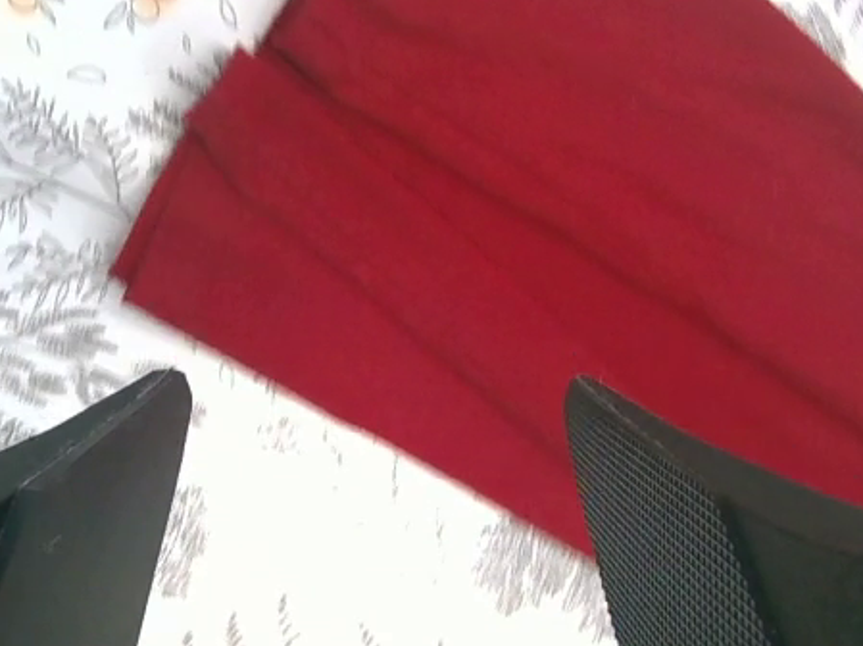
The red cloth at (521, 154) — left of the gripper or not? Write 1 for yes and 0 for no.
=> 0
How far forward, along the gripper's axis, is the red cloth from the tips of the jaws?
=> About 14.3 centimetres
